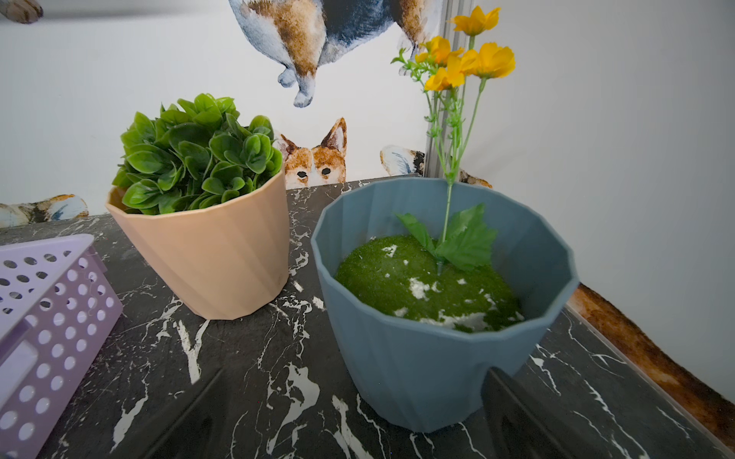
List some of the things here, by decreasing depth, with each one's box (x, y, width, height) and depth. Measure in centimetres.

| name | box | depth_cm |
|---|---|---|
| peach flower pot | [106, 170, 183, 150] | 20.5 |
| green artificial plant | [112, 94, 171, 121] | 19.7 |
| yellow artificial flower | [415, 36, 49, 31] | 18.2 |
| yellow artificial flower | [461, 43, 55, 35] | 16.9 |
| yellow artificial flower | [450, 6, 51, 30] | 16.6 |
| yellow artificial flower | [425, 55, 40, 36] | 16.3 |
| blue flower pot | [311, 177, 268, 255] | 11.5 |

